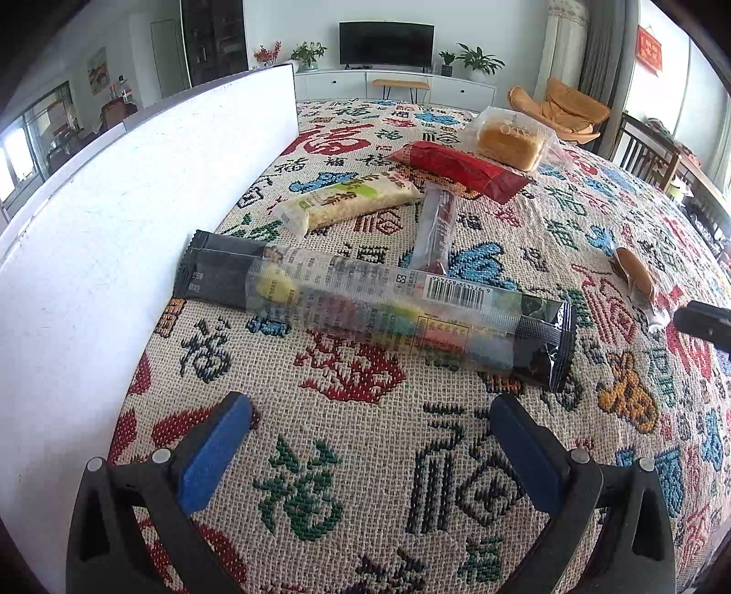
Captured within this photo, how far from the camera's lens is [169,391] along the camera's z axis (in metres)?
0.11

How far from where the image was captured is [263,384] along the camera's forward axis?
4.52 inches

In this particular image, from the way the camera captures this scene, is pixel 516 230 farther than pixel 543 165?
No

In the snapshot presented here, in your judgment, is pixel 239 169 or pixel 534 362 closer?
pixel 534 362

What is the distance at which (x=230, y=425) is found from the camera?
85 millimetres

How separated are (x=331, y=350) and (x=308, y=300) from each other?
2.5cm

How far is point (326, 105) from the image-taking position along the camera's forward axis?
40.8cm

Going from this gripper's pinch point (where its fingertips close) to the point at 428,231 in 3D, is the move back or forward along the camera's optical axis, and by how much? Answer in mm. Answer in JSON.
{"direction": "forward", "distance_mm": 21}

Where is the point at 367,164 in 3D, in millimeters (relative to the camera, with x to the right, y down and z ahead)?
(-2, -140, 237)

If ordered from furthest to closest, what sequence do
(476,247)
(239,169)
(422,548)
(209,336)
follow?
(239,169) → (476,247) → (209,336) → (422,548)

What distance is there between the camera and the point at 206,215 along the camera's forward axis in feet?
0.53

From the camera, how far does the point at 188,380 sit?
0.369ft

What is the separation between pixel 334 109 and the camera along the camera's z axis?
385 millimetres

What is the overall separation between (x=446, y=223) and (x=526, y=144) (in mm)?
182

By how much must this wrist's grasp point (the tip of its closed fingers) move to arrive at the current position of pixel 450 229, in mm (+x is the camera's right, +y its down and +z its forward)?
(50, -86, 32)

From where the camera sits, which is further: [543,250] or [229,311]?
[543,250]

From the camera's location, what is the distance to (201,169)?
0.14 meters

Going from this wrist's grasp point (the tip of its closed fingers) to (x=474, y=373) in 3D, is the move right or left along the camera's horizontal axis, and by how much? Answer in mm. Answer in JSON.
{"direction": "right", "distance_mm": 47}

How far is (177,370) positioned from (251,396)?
0.152ft

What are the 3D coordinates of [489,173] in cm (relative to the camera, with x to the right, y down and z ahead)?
(8.8, -10.4, 17.7)

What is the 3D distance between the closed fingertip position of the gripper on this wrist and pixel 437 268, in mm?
68

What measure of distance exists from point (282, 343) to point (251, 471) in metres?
0.06

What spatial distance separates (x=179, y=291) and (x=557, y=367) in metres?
0.20

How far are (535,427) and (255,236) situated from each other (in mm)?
187

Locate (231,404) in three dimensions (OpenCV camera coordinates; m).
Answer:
(-0.051, 0.034, 0.092)

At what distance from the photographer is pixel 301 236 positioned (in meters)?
0.17

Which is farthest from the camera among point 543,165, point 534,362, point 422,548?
point 543,165
